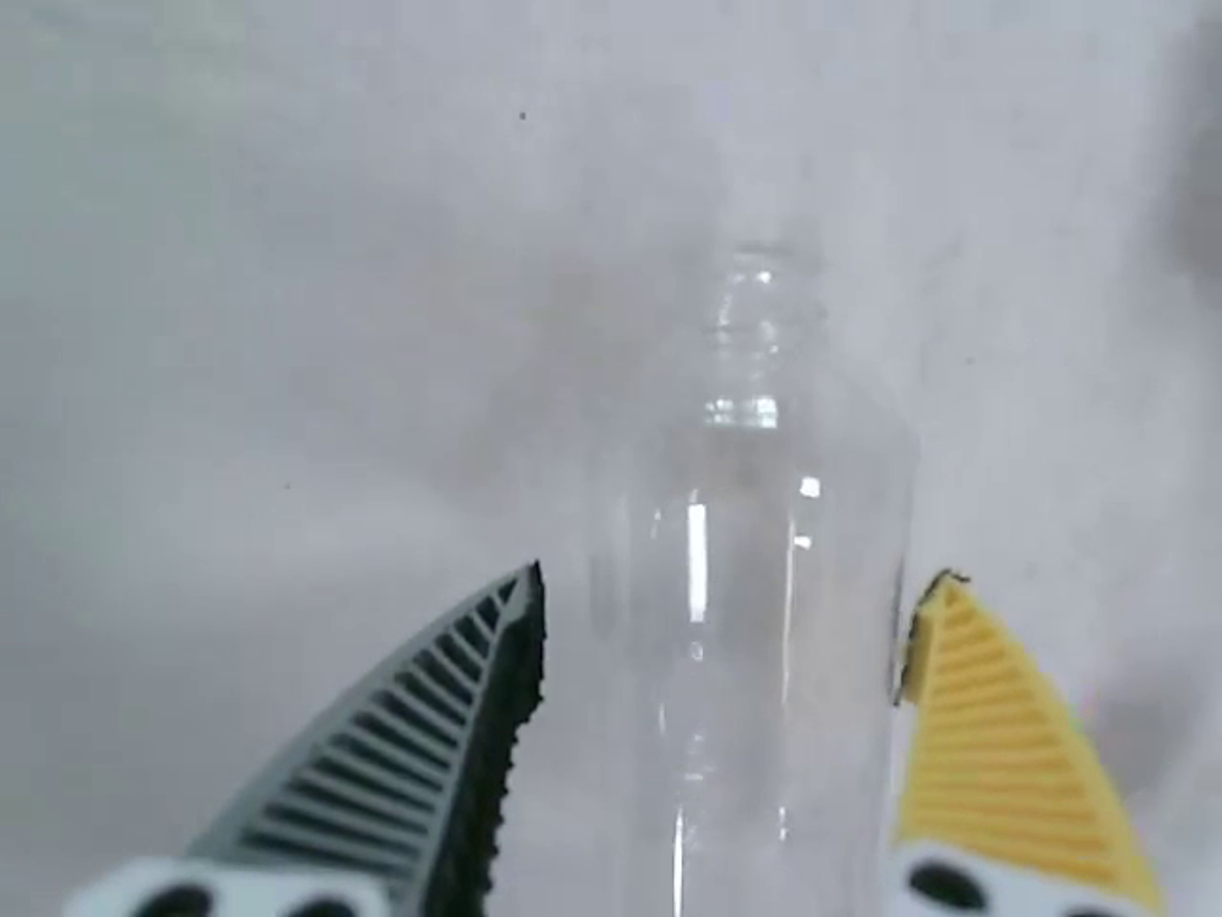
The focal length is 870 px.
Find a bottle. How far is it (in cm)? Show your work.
Pixel: (749, 516)
Edge pixels: (590, 581), (898, 581)
Apparent size = 898 - 590 = 308 px
True size ≈ 4.8 cm
Distance from the camera = focal length × true size / apparent size = 870 × 4.8 / 308 = 13.6 cm
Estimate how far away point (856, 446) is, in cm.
13.0
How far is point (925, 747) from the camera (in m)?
0.092
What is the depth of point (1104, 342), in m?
0.125
